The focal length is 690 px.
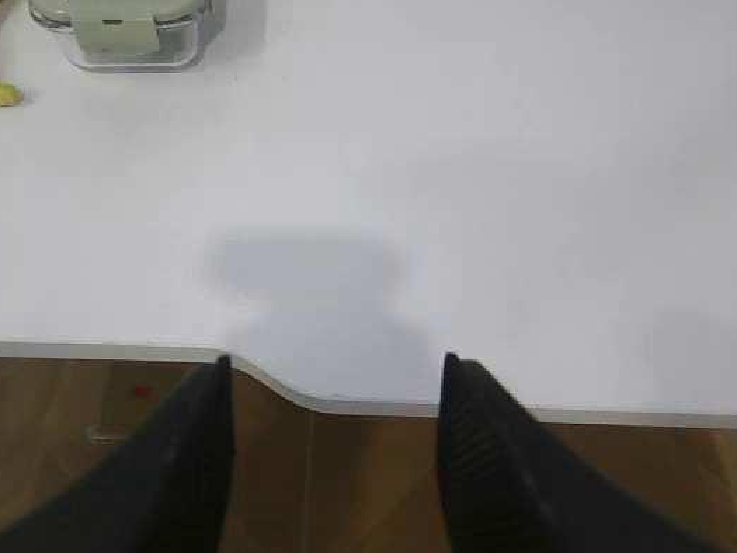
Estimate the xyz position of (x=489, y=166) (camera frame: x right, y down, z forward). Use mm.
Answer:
(70, -64, 403)

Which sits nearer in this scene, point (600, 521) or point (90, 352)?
point (600, 521)

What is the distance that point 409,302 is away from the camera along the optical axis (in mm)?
351

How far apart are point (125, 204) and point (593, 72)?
303 millimetres

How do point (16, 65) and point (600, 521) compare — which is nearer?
point (600, 521)

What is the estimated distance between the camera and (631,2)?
492 mm

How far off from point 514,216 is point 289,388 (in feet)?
0.518

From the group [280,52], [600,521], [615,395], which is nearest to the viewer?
[600,521]

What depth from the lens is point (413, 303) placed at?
0.351 m

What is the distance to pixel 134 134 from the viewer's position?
404 mm

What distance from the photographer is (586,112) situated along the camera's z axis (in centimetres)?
43.0

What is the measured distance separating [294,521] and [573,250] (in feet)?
2.660

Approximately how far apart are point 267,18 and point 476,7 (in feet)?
0.477

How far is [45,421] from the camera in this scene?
108.3 centimetres

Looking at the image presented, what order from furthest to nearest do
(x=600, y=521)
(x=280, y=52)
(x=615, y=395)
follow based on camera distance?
1. (x=280, y=52)
2. (x=615, y=395)
3. (x=600, y=521)

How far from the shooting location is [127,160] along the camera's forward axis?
393 mm

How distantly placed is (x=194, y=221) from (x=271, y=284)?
6.0 cm

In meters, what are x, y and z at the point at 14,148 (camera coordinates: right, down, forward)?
(-0.205, -0.075, 0.393)

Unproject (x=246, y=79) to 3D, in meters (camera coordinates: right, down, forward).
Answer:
(-0.078, -0.126, 0.434)

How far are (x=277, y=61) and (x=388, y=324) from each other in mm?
205

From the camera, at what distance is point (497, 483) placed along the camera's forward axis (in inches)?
3.53

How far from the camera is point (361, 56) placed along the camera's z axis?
0.450 m
